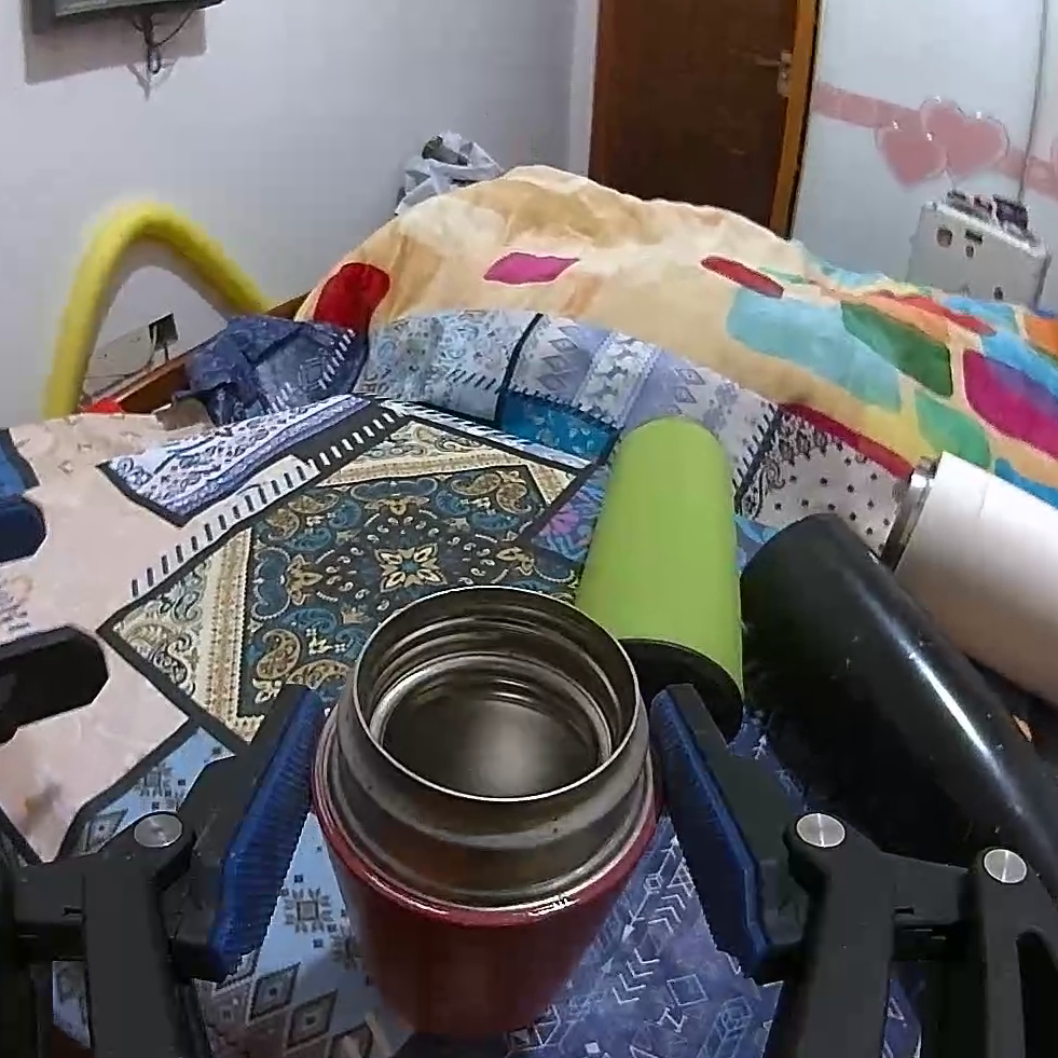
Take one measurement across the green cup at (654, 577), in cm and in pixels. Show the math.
Physical size ≈ 5.9 cm
Edges: (578, 581), (738, 574)
Size in pixels = √((738 - 578)² + (581 - 574)²) = 160 px
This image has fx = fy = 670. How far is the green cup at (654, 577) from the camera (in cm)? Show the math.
Depth = focal length · physical size / size in pixels = 670 · 5.9 / 160 = 24.7 cm
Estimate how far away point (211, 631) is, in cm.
27.2
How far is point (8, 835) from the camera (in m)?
0.19
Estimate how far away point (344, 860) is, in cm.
9.4
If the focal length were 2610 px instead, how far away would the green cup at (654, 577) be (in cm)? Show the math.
Depth = focal length · physical size / size in pixels = 2610 · 5.9 / 160 = 96.2 cm
